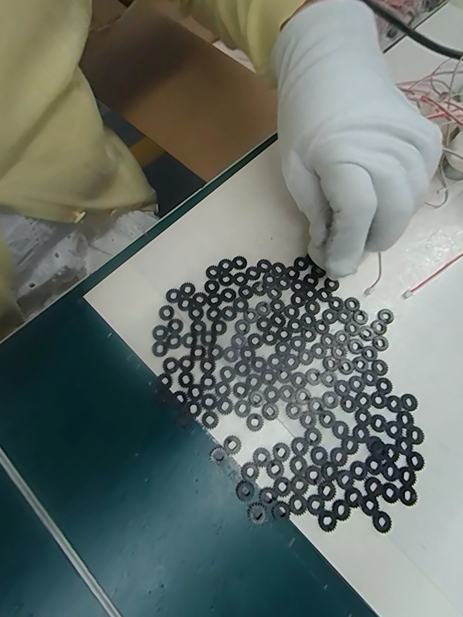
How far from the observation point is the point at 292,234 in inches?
9.28

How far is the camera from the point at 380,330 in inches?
8.52

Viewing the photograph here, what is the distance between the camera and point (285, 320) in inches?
8.50

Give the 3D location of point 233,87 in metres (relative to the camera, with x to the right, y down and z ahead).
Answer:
(0.003, -0.270, 0.382)

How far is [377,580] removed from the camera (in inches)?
6.85

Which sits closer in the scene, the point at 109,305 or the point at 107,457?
the point at 107,457

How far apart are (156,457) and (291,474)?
3.21 inches

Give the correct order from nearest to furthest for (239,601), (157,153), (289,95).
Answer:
(239,601), (289,95), (157,153)

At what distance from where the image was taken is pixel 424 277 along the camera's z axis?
0.231 meters

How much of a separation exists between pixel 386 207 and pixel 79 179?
0.220m

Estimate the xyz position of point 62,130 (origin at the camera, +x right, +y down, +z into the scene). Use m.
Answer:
(-0.116, -0.122, 0.214)

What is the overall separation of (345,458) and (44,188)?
269mm

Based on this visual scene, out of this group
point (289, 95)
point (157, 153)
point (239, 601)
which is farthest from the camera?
point (157, 153)

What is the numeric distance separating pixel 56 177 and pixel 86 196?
0.039 metres

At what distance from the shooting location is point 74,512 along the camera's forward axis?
0.178 m

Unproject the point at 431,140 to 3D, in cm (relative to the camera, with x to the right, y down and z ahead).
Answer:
(11.8, -9.9, 18.5)

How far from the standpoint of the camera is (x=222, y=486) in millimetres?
186

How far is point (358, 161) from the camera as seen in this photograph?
0.171 metres

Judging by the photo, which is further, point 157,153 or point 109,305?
point 157,153

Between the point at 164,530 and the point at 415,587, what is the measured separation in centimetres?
14.3

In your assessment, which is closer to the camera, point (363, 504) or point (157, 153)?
point (363, 504)

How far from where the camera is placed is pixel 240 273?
22.4 centimetres

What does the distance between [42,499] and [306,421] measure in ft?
0.527
